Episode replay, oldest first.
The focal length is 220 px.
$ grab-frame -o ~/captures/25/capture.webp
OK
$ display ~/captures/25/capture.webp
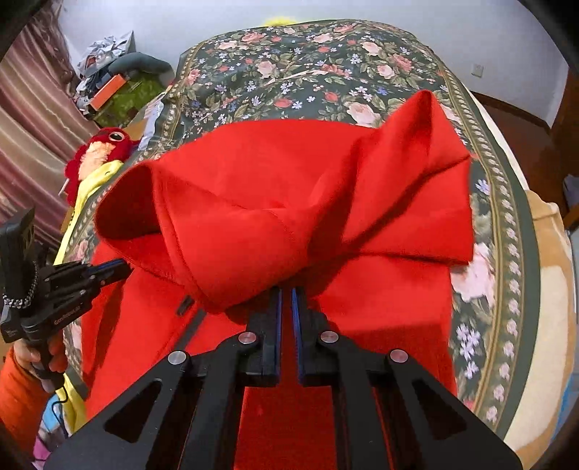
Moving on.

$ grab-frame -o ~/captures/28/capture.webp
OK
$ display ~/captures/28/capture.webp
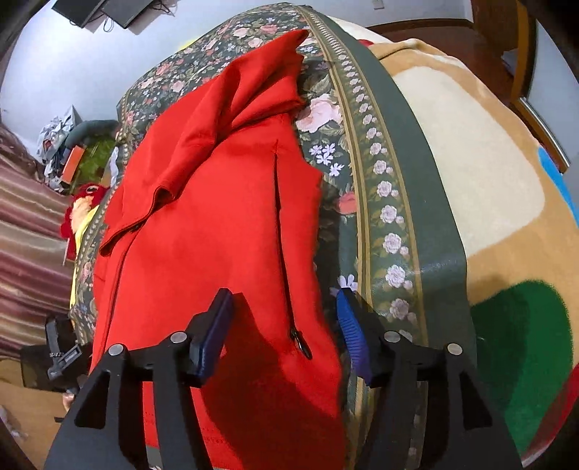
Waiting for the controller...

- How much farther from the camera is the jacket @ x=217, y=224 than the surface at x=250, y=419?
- The depth gap between the surface at x=250, y=419 and the farther jacket @ x=217, y=224 is 6.3 centimeters.
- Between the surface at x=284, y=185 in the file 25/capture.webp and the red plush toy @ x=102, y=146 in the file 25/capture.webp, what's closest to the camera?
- Comparing how far the surface at x=284, y=185 in the file 25/capture.webp and the red plush toy @ x=102, y=146 in the file 25/capture.webp are from the camera, the nearer is the surface at x=284, y=185 in the file 25/capture.webp.
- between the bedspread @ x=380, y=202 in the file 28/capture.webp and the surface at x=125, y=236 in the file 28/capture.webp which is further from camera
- Of the two, the bedspread @ x=380, y=202 in the file 28/capture.webp and the surface at x=125, y=236 in the file 28/capture.webp, the farther is the surface at x=125, y=236 in the file 28/capture.webp.
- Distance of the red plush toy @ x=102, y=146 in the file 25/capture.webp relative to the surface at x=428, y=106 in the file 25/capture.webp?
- Measured in 3D, the distance from the surface at x=428, y=106 in the file 25/capture.webp to the red plush toy @ x=102, y=146 in the file 25/capture.webp is 77.8 centimeters.
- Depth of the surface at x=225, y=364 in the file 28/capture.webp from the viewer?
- Measured from the camera, the surface at x=225, y=364 in the file 28/capture.webp is 10.2 centimeters away.
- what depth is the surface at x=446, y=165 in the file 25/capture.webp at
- Measured from the camera, the surface at x=446, y=165 in the file 25/capture.webp is 15.7 centimeters away.
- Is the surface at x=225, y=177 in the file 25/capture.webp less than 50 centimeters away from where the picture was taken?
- Yes.
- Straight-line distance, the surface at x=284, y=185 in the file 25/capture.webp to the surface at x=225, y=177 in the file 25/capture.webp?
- The surface at x=284, y=185 in the file 25/capture.webp and the surface at x=225, y=177 in the file 25/capture.webp sit about 6.3 centimeters from each other.
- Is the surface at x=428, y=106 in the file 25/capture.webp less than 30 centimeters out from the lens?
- Yes.
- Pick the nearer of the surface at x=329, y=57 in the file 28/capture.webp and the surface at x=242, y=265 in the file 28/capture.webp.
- The nearer to the camera, of the surface at x=329, y=57 in the file 28/capture.webp and the surface at x=242, y=265 in the file 28/capture.webp, is the surface at x=242, y=265 in the file 28/capture.webp.
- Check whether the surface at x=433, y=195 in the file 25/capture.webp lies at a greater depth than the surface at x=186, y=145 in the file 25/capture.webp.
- No.
